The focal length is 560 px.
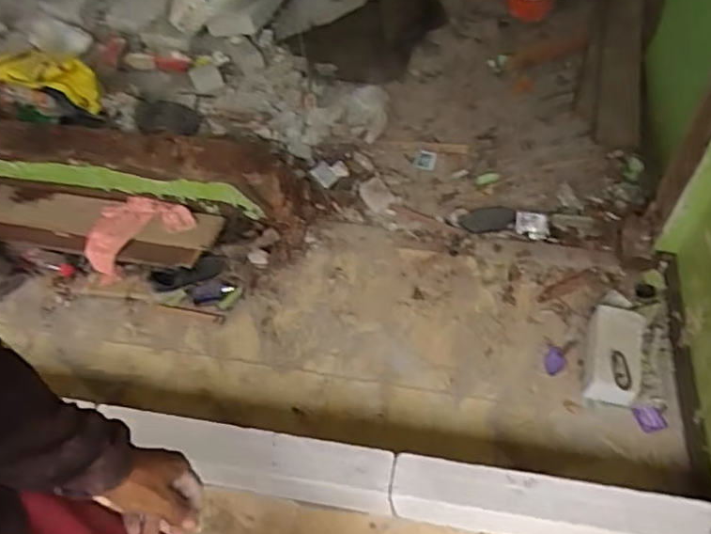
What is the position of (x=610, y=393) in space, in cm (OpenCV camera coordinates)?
(60.7, 29.7, 131.9)

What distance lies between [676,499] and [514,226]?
0.837 m

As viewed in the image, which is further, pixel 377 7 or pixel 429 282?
pixel 377 7

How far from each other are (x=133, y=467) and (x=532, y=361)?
1062mm

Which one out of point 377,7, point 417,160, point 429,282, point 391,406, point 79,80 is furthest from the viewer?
point 377,7

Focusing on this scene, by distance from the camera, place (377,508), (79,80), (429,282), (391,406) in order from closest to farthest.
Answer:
1. (377,508)
2. (391,406)
3. (429,282)
4. (79,80)

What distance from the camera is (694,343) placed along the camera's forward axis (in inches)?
48.22

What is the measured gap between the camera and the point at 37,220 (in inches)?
70.29

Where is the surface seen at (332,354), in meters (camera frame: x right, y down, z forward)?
(-0.056, 0.220, 1.459)

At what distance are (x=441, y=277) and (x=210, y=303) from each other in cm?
64.0

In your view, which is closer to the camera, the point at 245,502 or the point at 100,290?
the point at 245,502

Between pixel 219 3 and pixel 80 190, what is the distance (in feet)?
3.234

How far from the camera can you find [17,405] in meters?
0.475

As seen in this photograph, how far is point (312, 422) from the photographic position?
4.535 feet

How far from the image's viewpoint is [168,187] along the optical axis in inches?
66.31

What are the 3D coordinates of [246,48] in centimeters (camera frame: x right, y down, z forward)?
(-44.7, -90.8, 232.1)

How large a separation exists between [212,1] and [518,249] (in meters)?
1.604

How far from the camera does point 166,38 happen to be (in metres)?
2.383

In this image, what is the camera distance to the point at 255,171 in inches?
62.24

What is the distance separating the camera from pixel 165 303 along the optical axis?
160.7 cm

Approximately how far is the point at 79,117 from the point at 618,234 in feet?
6.092

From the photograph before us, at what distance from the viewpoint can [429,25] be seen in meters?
2.393

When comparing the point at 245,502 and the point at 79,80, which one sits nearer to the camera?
the point at 245,502
